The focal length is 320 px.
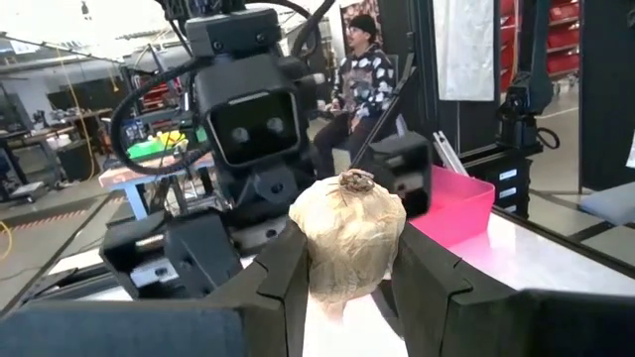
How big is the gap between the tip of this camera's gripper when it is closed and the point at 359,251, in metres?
0.024

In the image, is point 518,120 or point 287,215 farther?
point 518,120

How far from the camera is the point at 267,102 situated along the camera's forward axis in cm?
16.9

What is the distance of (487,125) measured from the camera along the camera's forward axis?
251.2cm

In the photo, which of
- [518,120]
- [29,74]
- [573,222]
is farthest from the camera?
[29,74]

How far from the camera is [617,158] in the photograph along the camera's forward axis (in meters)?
2.016

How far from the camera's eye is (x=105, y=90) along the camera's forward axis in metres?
4.460

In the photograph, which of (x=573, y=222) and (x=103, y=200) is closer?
(x=573, y=222)

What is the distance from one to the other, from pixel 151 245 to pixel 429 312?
0.153 metres

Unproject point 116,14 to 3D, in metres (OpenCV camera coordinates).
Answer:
(-2.667, -2.193, 4.174)

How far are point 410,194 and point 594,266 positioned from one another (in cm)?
32.3

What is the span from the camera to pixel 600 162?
2.114 meters

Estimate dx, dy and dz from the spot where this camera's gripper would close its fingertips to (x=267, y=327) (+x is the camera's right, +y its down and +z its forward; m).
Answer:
(-0.018, 0.003, -0.061)

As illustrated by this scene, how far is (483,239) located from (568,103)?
4.789 metres

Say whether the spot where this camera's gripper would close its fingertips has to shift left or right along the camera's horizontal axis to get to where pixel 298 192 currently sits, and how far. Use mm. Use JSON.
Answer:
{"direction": "left", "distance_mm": 23}

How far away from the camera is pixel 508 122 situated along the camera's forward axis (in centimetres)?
72.5

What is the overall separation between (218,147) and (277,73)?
5.0 cm

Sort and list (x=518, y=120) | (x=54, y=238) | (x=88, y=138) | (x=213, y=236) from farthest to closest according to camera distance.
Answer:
(x=88, y=138), (x=54, y=238), (x=518, y=120), (x=213, y=236)

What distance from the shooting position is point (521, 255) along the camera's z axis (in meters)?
0.406

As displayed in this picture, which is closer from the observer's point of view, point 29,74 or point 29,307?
point 29,307

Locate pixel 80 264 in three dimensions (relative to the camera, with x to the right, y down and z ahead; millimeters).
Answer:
(-434, 151, 578)

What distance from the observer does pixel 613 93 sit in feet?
6.417

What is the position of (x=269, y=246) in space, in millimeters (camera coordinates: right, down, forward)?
(-13, 17, 83)

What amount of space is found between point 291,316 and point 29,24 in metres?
5.719

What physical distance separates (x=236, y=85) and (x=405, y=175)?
0.352 feet

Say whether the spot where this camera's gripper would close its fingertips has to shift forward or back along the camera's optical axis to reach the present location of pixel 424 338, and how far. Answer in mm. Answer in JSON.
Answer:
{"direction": "back", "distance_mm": 38}

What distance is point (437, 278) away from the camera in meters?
0.066
